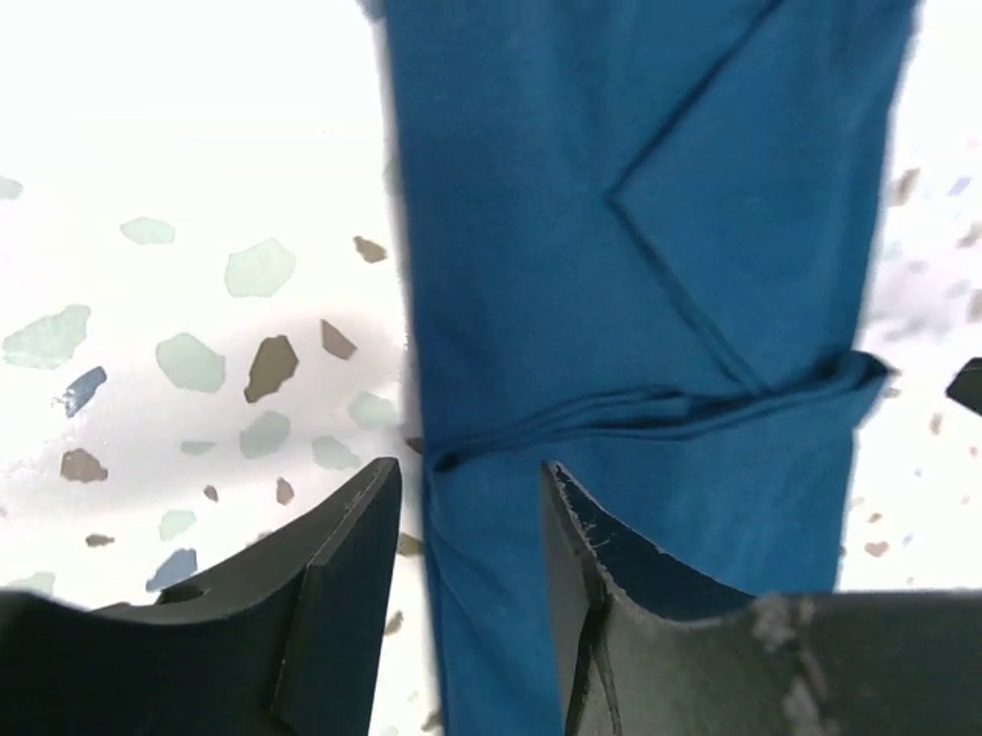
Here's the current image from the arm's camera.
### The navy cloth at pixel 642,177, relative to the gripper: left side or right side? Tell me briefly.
Horizontally, the navy cloth at pixel 642,177 is offset from the gripper to the right.

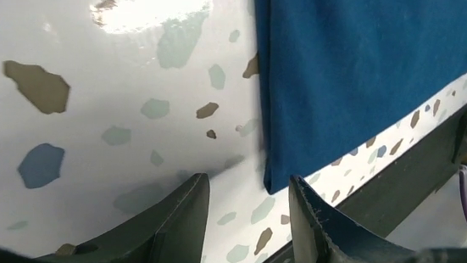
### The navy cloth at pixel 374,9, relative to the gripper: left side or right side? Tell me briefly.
Horizontally, the navy cloth at pixel 374,9 is offset from the gripper to the right.

